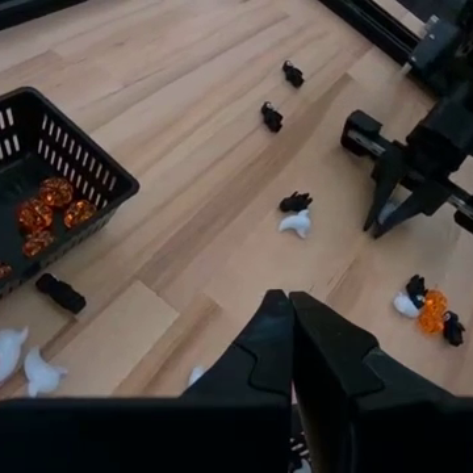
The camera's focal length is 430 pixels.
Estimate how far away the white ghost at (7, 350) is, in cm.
26.2
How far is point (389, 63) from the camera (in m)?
0.636
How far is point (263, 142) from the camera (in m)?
0.442
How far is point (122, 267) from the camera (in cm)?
31.7
